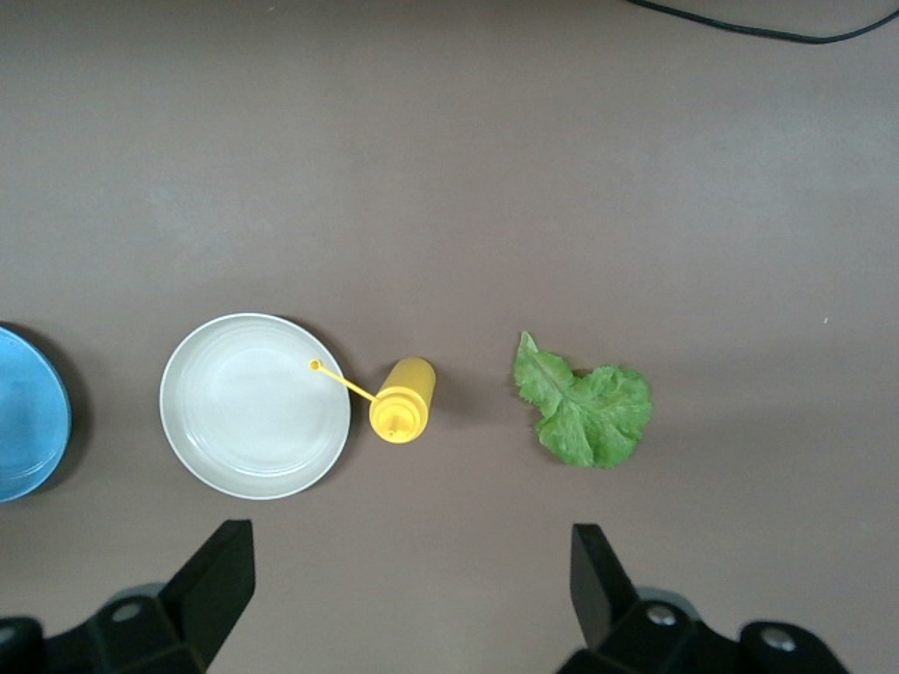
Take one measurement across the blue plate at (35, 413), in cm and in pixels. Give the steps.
True size ≈ 15.0 cm
Opposite edges: (35, 348), (35, 487)
Apparent size = 487 − 348 = 139 px
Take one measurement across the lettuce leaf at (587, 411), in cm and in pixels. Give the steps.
True size ≈ 14.1 cm
Opposite edges: (518, 387), (643, 432)
Apparent size = √((643 − 518)² + (432 − 387)²) = 133 px
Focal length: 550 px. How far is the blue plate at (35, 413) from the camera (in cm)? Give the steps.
Distance from the camera = focal length × true size / apparent size = 550 × 15.0 / 139 = 59.4 cm
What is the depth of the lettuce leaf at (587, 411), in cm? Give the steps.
Distance from the camera = focal length × true size / apparent size = 550 × 14.1 / 133 = 58.3 cm
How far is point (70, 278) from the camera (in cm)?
56.7
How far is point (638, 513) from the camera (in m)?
0.593
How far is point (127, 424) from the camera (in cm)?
58.8
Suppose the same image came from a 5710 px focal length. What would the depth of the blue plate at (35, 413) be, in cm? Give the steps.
Distance from the camera = focal length × true size / apparent size = 5710 × 15.0 / 139 = 616.2 cm
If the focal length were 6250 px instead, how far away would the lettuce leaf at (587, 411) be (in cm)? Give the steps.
Distance from the camera = focal length × true size / apparent size = 6250 × 14.1 / 133 = 662.6 cm
